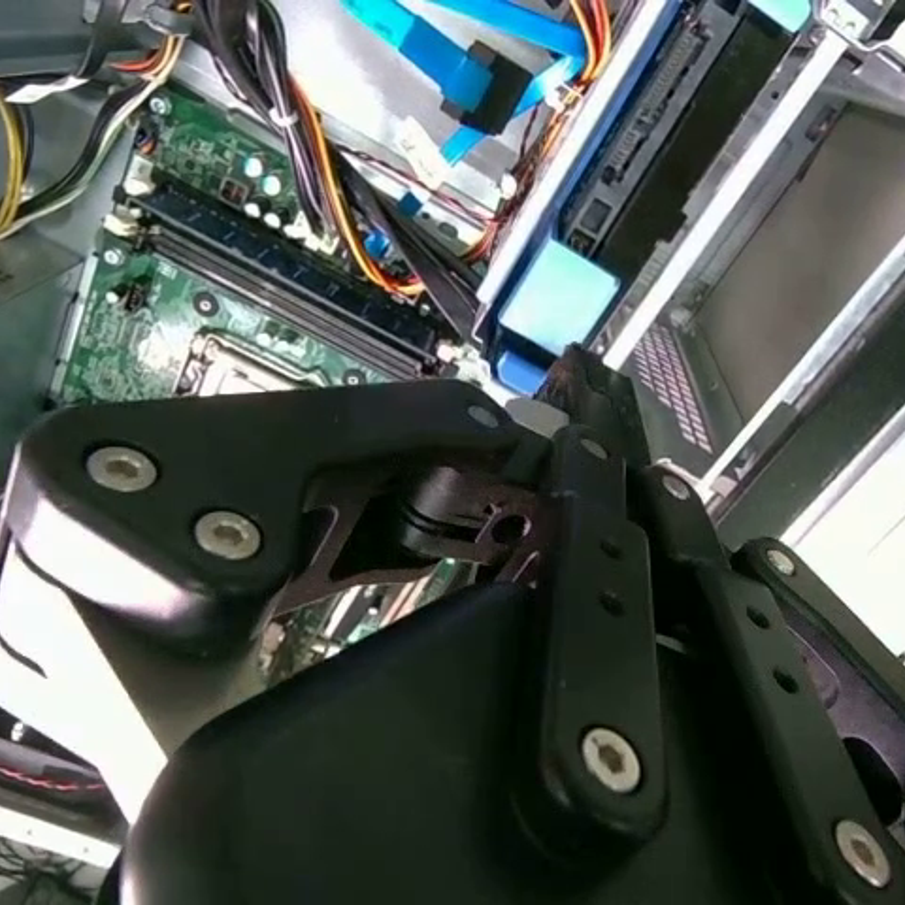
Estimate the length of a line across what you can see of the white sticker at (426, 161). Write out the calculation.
Real size ≈ 2.5 cm
Edges: (402, 126), (442, 183)
Apparent size = sqrt((442 - 402)^2 + (183 - 126)^2) = 70 px
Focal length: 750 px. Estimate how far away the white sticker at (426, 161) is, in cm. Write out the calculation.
Depth = focal length * real size / apparent size = 750 * 2.5 / 70 = 26.8 cm
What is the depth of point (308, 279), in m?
0.316
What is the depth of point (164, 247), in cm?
32.5
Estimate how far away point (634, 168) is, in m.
0.182
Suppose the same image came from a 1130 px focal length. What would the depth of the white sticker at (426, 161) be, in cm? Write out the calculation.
Depth = focal length * real size / apparent size = 1130 * 2.5 / 70 = 40.4 cm
